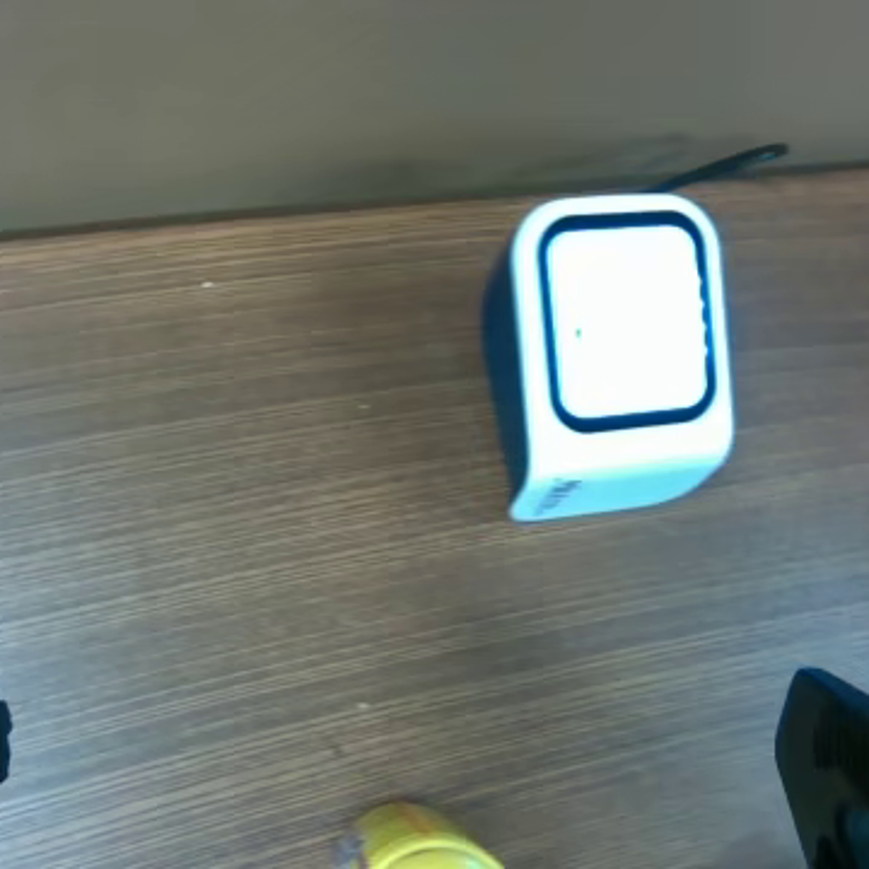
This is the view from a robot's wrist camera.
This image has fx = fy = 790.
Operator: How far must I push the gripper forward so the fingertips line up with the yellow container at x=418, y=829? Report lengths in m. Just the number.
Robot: 0.109
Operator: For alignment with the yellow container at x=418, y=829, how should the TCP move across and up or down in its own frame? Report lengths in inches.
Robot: right: 0.4, down: 6.5
